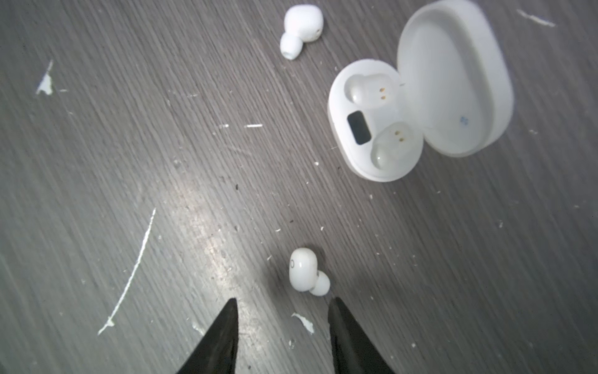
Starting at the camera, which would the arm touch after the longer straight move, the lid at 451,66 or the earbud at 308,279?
the earbud
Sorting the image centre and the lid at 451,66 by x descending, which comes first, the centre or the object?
the object
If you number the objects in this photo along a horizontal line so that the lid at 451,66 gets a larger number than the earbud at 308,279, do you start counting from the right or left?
left
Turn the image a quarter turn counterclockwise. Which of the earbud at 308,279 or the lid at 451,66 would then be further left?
the lid
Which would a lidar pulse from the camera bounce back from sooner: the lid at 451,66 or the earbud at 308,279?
the lid
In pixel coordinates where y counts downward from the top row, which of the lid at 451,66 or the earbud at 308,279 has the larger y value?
the earbud
